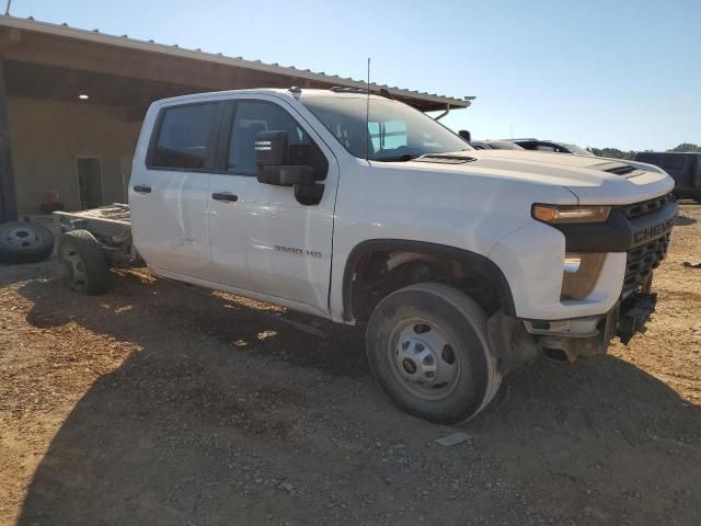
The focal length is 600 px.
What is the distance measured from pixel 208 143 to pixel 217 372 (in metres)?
1.74

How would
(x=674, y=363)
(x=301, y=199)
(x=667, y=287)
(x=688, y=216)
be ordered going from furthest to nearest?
(x=688, y=216)
(x=667, y=287)
(x=674, y=363)
(x=301, y=199)

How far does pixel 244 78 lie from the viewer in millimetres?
14141

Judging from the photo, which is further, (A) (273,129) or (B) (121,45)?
(B) (121,45)

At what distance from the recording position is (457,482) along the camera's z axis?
2980mm

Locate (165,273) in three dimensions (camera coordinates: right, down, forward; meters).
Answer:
(-1.63, 0.09, 5.32)

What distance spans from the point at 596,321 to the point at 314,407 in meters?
1.76

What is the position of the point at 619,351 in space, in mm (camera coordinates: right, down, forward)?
(2132, 699, 4762)

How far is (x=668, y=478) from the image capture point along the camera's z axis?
303cm

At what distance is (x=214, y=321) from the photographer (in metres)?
5.61

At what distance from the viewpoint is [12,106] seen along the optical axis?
52.6 ft

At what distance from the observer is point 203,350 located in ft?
15.8

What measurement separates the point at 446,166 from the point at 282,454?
6.01ft

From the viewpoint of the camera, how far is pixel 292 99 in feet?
13.6

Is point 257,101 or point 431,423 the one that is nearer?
point 431,423

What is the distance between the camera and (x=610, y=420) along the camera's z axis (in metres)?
3.66

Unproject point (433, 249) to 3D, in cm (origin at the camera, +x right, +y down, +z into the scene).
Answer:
(45, -7, 326)

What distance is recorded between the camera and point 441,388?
138 inches

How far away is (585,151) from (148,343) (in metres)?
13.5

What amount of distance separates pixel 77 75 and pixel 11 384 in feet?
36.4

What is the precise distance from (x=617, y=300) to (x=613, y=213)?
48cm

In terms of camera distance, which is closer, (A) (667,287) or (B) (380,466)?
(B) (380,466)

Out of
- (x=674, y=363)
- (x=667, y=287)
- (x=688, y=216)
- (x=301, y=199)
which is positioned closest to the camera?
(x=301, y=199)
